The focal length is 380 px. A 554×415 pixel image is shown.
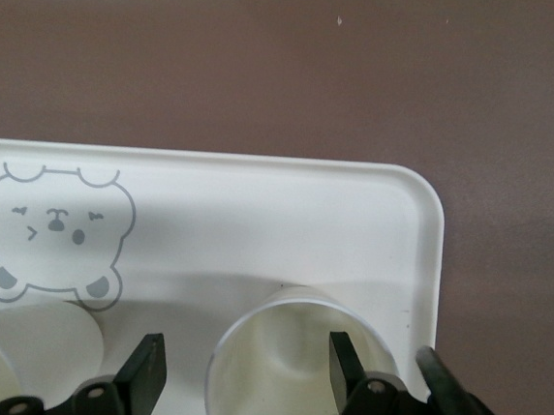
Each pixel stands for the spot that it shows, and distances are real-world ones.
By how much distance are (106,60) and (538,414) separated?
0.344 metres

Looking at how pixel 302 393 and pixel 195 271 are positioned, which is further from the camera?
pixel 195 271

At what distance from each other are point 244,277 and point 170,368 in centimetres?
7.4

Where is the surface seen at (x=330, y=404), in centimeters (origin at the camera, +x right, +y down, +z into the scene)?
(2.7, 10.1, 19.0)

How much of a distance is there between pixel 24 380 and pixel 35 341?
0.072 feet

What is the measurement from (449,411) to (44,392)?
0.174 m

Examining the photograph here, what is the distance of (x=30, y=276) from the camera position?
0.238m

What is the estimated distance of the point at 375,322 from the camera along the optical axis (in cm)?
22.3

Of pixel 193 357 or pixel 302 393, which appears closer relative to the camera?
pixel 302 393

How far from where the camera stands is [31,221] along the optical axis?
0.785 ft

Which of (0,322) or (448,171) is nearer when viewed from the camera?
(0,322)

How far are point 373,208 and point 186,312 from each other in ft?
0.431

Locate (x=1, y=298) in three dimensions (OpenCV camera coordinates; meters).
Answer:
(-0.180, 0.060, 0.239)

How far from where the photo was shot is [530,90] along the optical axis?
0.740ft

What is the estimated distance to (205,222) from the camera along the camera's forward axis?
232mm

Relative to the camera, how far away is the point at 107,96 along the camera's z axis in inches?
9.50

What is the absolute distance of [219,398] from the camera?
15.7cm

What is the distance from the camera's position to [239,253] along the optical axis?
230mm

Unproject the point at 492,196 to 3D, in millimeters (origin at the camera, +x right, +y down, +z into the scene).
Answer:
(129, -6, 225)

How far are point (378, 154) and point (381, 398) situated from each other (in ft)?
0.510

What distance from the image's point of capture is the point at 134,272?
23.5cm
